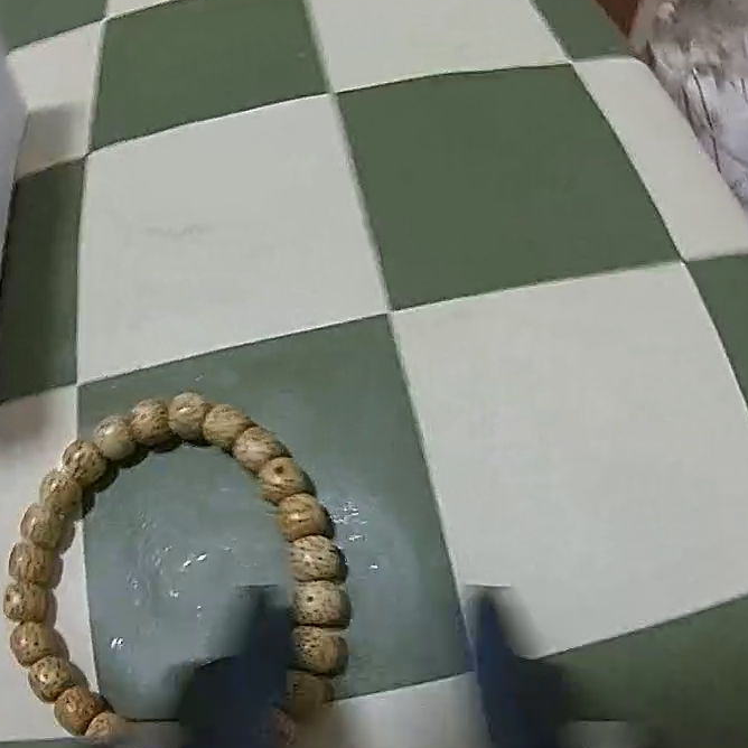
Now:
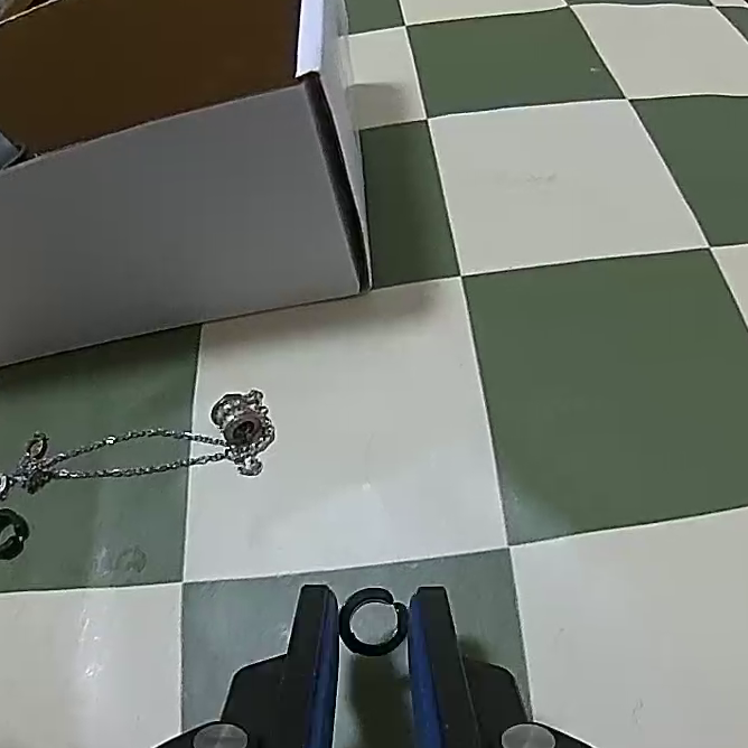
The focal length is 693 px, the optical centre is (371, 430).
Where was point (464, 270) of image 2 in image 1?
[81, 376]
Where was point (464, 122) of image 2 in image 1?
[129, 153]
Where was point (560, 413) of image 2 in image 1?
[163, 570]
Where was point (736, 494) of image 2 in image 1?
[370, 675]
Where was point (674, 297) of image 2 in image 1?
[330, 392]
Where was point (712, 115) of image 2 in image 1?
[446, 104]
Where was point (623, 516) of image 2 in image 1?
hidden
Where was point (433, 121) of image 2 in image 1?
[94, 157]
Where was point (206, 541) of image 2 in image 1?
out of view
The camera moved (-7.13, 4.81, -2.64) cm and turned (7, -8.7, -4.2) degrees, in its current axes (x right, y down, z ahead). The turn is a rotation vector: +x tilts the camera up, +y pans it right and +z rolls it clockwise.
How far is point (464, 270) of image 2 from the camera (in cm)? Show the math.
Same point in image 1: (81, 376)
Lens distortion: too large to triangulate
Estimated depth ≈ 19.3 cm
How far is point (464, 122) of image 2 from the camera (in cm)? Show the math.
Same point in image 1: (129, 153)
Lens distortion: too large to triangulate
Estimated depth ≈ 23.0 cm
